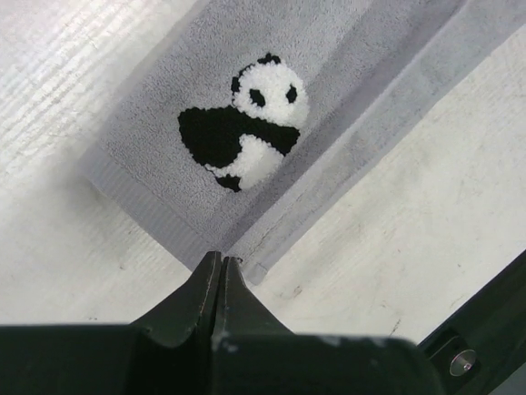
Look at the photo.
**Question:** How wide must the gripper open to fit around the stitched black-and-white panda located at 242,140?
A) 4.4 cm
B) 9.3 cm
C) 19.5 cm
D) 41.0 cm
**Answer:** A

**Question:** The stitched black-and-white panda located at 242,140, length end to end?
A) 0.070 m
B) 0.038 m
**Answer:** A

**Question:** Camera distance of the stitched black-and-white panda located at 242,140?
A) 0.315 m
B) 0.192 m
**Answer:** B

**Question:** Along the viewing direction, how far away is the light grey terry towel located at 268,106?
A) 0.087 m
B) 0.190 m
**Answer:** B

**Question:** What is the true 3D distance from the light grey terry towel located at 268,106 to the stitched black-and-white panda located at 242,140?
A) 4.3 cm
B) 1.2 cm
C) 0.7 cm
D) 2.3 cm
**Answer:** D

